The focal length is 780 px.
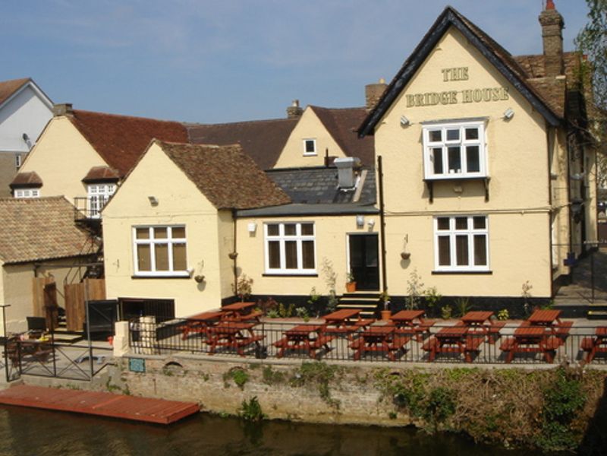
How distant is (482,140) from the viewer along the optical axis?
23.1 metres

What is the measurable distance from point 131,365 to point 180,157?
8496 mm

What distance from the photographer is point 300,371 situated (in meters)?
18.3

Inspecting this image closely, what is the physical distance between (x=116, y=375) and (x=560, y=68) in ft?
56.0

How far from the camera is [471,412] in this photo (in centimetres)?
1652

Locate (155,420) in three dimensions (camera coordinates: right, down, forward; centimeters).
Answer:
(-353, 460, 1867)

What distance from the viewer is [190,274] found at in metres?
26.0

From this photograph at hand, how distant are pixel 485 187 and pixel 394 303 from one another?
4.55 metres

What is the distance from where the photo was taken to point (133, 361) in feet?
67.5

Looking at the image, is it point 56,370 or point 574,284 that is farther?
point 574,284

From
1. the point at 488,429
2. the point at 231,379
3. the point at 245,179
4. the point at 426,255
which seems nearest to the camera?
the point at 488,429

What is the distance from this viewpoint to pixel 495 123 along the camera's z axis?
23062 millimetres

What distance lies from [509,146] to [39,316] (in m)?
16.6

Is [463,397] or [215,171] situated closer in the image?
[463,397]

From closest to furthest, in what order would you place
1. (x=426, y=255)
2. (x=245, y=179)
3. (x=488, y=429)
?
1. (x=488, y=429)
2. (x=426, y=255)
3. (x=245, y=179)

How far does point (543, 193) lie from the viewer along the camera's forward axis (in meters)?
22.6

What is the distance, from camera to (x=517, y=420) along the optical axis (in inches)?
629

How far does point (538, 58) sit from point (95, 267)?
18.2 m

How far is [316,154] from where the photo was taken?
46188 mm

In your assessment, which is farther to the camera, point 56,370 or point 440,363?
point 56,370

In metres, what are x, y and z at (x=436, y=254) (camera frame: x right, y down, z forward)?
(4.10, 0.83, 24.02)

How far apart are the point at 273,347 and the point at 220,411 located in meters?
2.32

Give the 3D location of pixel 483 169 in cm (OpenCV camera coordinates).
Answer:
(532, -171, 2303)
